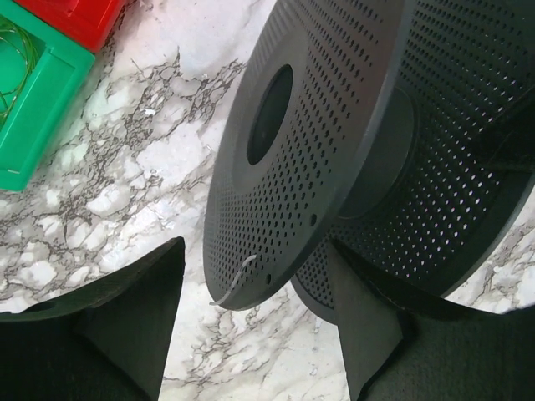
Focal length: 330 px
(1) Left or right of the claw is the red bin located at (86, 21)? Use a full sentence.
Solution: To center on the red bin located at (86, 21), the arm must translate left.
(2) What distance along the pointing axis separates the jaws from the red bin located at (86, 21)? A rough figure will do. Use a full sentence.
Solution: Looking down the gripper's axis, the fingertips are behind the red bin located at (86, 21) by 16 cm.
